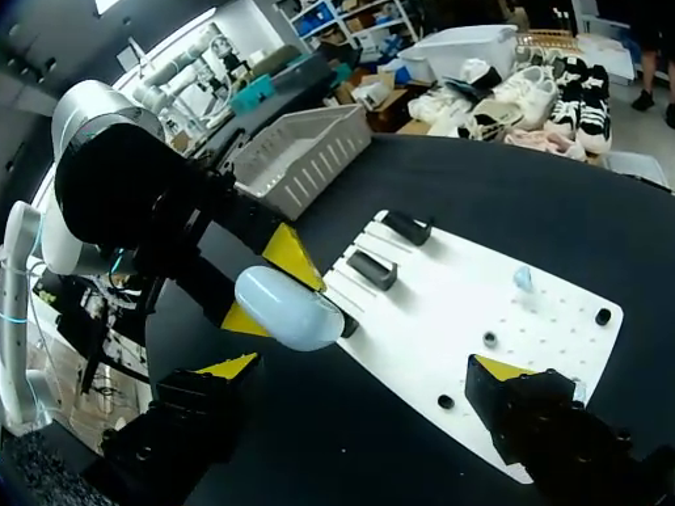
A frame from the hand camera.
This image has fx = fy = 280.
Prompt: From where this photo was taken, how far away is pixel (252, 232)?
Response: 0.141 m

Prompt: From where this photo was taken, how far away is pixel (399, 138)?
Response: 0.459 m

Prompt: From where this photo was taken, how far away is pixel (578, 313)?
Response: 0.155 m

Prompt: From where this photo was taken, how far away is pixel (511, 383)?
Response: 0.065 m

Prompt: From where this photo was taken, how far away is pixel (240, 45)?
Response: 3.355 m

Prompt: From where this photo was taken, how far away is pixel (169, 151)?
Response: 0.133 m

